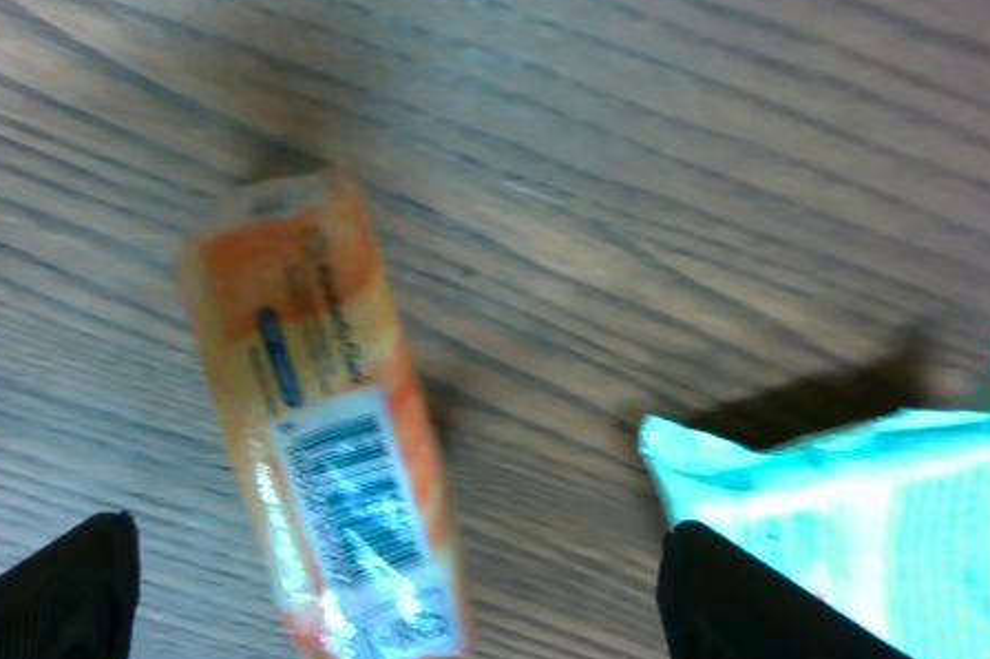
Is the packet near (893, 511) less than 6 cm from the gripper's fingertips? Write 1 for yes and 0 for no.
0
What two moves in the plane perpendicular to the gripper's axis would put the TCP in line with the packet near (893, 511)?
right by 9.9 cm, down by 2.9 cm
